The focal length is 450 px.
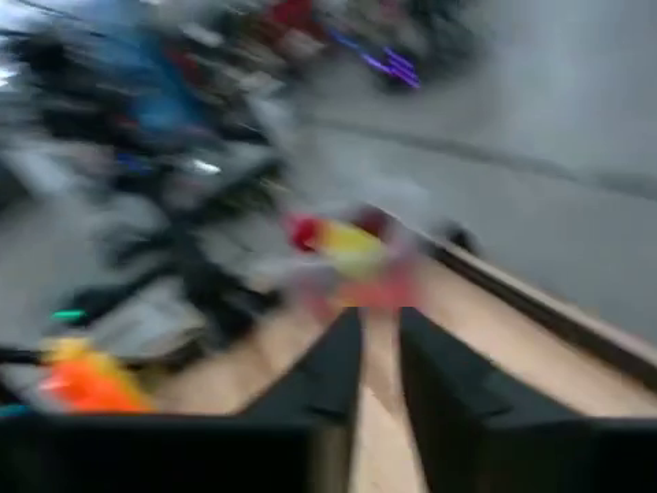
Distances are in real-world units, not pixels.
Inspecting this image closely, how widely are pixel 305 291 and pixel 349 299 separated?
71mm

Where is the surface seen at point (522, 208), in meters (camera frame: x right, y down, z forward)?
(1.049, -0.204, 2.384)

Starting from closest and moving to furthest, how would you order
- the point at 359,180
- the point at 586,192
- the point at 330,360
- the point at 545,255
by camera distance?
the point at 330,360 → the point at 545,255 → the point at 586,192 → the point at 359,180

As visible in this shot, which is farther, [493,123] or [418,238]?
[493,123]

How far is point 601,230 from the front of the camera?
1.988m

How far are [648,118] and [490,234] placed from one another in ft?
4.149

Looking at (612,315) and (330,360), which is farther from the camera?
(612,315)

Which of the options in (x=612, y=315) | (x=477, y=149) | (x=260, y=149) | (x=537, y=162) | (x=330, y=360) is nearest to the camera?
(x=330, y=360)

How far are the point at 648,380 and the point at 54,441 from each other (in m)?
0.550

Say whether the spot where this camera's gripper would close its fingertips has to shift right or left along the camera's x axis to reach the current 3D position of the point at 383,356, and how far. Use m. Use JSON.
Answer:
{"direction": "right", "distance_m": 0.067}

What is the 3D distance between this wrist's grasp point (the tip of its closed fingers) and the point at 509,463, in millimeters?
60

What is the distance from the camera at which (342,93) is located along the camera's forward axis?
214.72 inches

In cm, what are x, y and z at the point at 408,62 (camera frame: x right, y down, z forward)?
(89.4, -205.1, 493.9)

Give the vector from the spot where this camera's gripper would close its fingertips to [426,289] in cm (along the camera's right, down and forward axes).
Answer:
(14.6, 5.1, 61.0)

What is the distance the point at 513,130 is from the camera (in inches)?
123.61

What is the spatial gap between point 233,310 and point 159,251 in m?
0.498

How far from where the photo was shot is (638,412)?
1.399 ft

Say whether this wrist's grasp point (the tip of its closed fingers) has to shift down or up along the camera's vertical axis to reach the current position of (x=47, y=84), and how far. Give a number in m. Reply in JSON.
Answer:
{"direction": "up", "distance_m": 0.211}

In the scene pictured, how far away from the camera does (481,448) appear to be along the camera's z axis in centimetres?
5.7

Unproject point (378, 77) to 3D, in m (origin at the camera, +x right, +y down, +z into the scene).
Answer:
(0.595, -2.003, 5.268)

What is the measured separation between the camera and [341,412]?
0.198ft

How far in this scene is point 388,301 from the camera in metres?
0.673

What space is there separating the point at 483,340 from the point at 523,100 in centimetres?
345.8

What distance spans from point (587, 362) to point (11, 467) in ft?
1.862

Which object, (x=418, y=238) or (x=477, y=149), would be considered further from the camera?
(x=477, y=149)

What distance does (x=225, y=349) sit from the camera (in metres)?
0.825

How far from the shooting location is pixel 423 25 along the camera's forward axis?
4.800m
